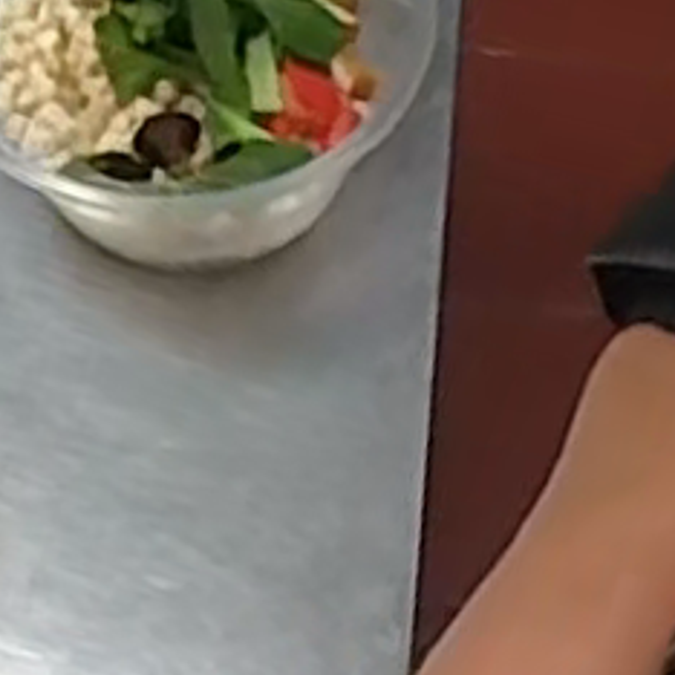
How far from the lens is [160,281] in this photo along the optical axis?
0.64 m

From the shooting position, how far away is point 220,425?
60.6 cm

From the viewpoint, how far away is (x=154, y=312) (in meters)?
0.63

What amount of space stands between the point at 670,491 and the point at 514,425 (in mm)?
1169

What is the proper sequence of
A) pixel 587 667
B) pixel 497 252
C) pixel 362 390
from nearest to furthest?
pixel 587 667, pixel 362 390, pixel 497 252

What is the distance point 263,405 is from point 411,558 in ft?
0.26

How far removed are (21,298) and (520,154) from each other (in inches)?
42.59

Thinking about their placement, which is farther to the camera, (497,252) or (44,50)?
(497,252)

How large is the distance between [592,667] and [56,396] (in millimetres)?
363

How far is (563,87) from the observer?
1673mm

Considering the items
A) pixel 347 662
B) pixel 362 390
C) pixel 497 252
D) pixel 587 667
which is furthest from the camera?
pixel 497 252

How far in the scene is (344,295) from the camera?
0.63 meters

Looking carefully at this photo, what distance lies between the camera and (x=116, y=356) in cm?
61.9

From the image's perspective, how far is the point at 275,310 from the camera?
24.93 inches

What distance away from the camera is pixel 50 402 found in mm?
609

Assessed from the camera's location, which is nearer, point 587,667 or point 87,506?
point 587,667

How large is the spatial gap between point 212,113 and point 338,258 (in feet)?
0.23

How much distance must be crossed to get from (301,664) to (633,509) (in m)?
0.28

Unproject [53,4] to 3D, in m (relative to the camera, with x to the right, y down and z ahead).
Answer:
(-0.099, -0.115, 0.635)

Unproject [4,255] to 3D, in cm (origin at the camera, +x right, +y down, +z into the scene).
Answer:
(-11.9, -2.9, 64.3)

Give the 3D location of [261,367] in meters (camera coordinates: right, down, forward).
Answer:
(-0.027, 0.011, 0.619)

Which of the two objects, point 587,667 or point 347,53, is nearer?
point 587,667

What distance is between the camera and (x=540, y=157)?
5.457 feet
